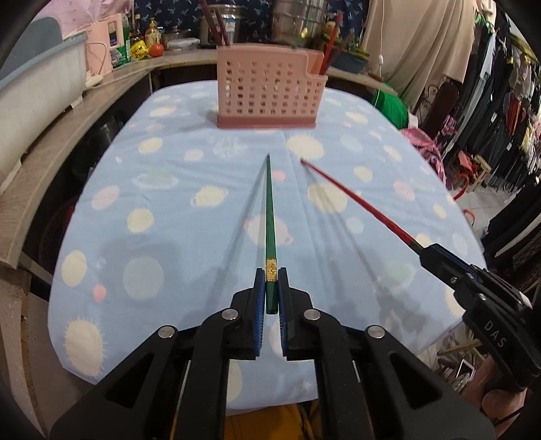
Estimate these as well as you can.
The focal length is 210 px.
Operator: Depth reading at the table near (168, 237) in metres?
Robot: The camera is 0.200 m from the table near (168, 237).
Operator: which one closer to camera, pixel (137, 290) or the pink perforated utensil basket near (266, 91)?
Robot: Closer: pixel (137, 290)
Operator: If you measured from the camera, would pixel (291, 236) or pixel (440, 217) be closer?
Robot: That would be pixel (291, 236).
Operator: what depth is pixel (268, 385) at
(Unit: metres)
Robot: About 0.131 m.
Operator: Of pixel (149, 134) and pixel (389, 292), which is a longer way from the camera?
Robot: Pixel (149, 134).
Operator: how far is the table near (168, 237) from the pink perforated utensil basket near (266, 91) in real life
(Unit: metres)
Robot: Around 0.259 m.
